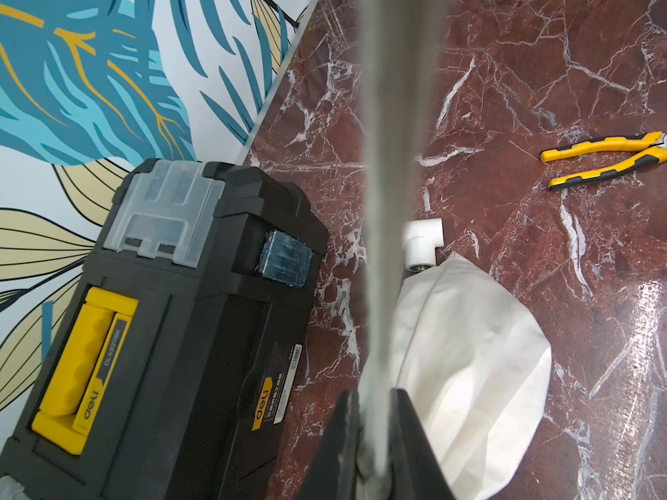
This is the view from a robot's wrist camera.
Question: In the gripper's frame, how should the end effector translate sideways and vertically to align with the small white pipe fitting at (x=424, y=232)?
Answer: 6.5 cm to the right / 7.9 cm down.

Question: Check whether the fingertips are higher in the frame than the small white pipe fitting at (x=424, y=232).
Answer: No.

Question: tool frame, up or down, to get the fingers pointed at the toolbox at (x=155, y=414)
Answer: Down.

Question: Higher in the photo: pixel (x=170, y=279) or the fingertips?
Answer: Pixel (x=170, y=279).

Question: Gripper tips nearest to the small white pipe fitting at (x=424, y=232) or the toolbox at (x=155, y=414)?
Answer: The toolbox.

